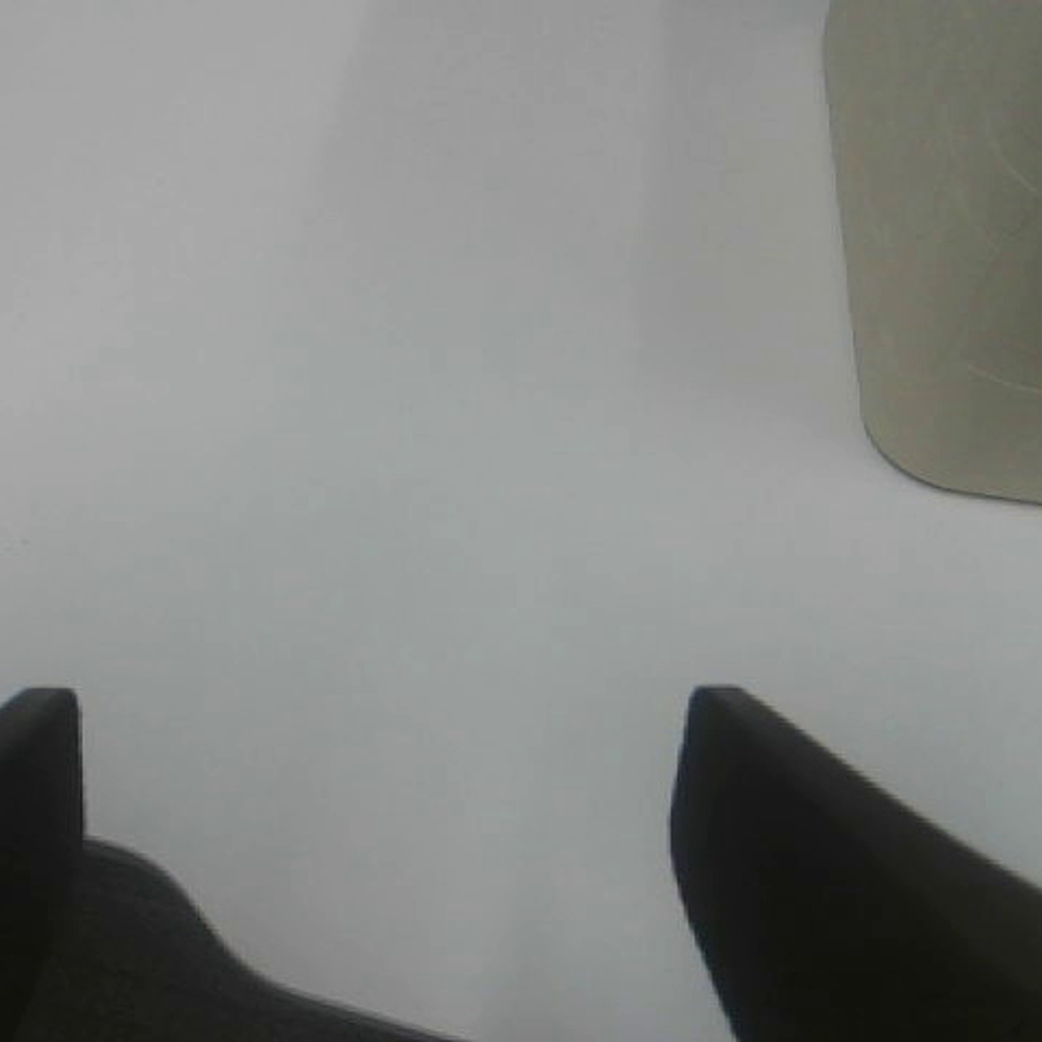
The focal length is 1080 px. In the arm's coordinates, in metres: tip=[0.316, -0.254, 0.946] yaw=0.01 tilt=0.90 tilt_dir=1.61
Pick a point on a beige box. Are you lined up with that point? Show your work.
Beige box: pixel (964, 242)
Spot straight below the gripper: (391, 981)
Offset right in the picture ≈ 0.184 m
Offset up in the picture ≈ 0.204 m
Picture right, in the arm's axes = (cos(yaw), sin(yaw)) = (cos(0.01), sin(0.01)) = (1.000, 0.010)
Picture up, in the arm's axes = (-sin(yaw), cos(yaw)) = (-0.010, 1.000)
Move = offset right × picture right + offset up × picture up = 0.184 × (1.000, 0.010) + 0.204 × (-0.010, 1.000) = (0.182, 0.206) m
New position = tip + move = (0.316, -0.254) + (0.182, 0.206) = (0.498, -0.048) m
Length of the move = √(0.182² + 0.206²) = 0.275 m
Lined up (within 0.02 m)? 0.275 ≥ 0.02, so no
